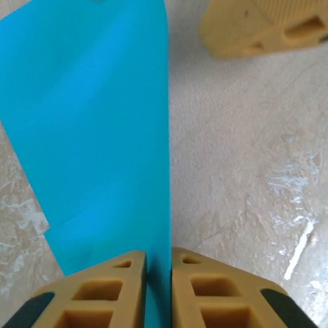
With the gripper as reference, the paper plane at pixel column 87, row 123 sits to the left.
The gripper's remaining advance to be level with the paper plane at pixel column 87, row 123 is 49 millimeters.
